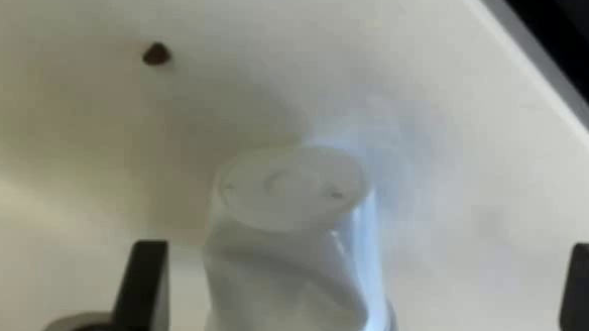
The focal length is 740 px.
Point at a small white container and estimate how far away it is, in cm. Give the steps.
Pixel: (299, 321)
Opposite edges: (205, 267), (379, 263)
Size in the image = √((379 − 205)² + (267 − 263)²) = 174 px
True size ≈ 4.1 cm
Distance = focal length × true size / size in the image = 740 × 4.1 / 174 = 17.4 cm
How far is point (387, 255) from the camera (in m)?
0.21
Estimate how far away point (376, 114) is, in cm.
18.0
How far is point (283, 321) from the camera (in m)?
0.17
